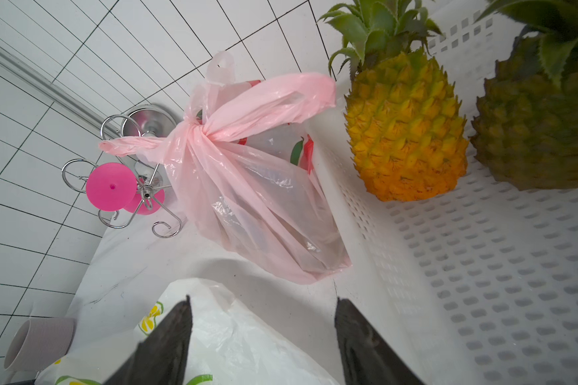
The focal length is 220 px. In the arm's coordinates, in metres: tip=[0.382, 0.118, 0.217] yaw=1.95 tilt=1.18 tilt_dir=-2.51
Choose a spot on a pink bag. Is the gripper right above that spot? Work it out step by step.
Pink bag: pixel (254, 202)
Going straight down, the gripper lands at: (361, 345)
Offset right in the image ≈ -0.041 m
Offset up in the image ≈ 0.096 m
Image right, in the arm's axes = (cos(yaw), sin(yaw)) = (cos(1.95), sin(1.95)) = (-0.370, 0.929)
Image up, in the arm's axes = (-sin(yaw), cos(yaw)) = (-0.929, -0.370)
Move = offset right × image right + offset up × image up = -0.041 × (-0.370, 0.929) + 0.096 × (-0.929, -0.370) = (-0.074, -0.074) m
New position = tip + move = (0.382, 0.118) + (-0.074, -0.074) = (0.308, 0.044) m
Length of the move = √((-0.074)² + (-0.074)²) = 0.105 m
Lined up (within 0.02 m)? 0.105 ≥ 0.02, so no
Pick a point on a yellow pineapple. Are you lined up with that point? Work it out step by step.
Yellow pineapple: pixel (408, 144)
Going straight down, the gripper lands at: (361, 345)
Offset right in the image ≈ 0.094 m
Offset up in the image ≈ 0.127 m
Image right, in the arm's axes = (cos(yaw), sin(yaw)) = (cos(1.95), sin(1.95)) = (-0.370, 0.929)
Image up, in the arm's axes = (-sin(yaw), cos(yaw)) = (-0.929, -0.370)
Move = offset right × image right + offset up × image up = 0.094 × (-0.370, 0.929) + 0.127 × (-0.929, -0.370) = (-0.153, 0.040) m
New position = tip + move = (0.382, 0.118) + (-0.153, 0.040) = (0.229, 0.158) m
Length of the move = √((-0.153)² + 0.040²) = 0.158 m
Lined up (within 0.02 m)? 0.158 ≥ 0.02, so no
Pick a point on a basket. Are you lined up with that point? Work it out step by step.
Basket: pixel (470, 261)
Going straight down, the gripper lands at: (361, 345)
Offset right in the image ≈ 0.118 m
Offset up in the image ≈ 0.061 m
Image right, in the arm's axes = (cos(yaw), sin(yaw)) = (cos(1.95), sin(1.95)) = (-0.370, 0.929)
Image up, in the arm's axes = (-sin(yaw), cos(yaw)) = (-0.929, -0.370)
Move = offset right × image right + offset up × image up = 0.118 × (-0.370, 0.929) + 0.061 × (-0.929, -0.370) = (-0.100, 0.087) m
New position = tip + move = (0.382, 0.118) + (-0.100, 0.087) = (0.282, 0.205) m
Length of the move = √((-0.100)² + 0.087²) = 0.133 m
Lined up (within 0.02 m)? 0.133 ≥ 0.02, so no
